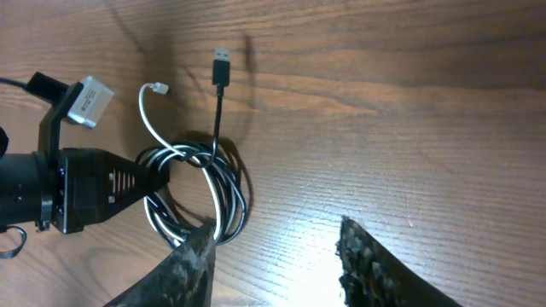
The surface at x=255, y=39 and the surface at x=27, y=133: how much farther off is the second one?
Approximately 20.6 cm.

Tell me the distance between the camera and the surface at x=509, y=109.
Depth: 17.4 cm.

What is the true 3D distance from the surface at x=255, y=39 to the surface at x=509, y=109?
Somewhere around 20.2 cm.

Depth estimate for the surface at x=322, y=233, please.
Approximately 23.1 cm.

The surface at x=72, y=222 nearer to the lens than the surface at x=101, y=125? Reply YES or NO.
YES.

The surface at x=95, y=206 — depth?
23.4 cm.

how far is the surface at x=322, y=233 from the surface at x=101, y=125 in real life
Roughly 32.2 cm.

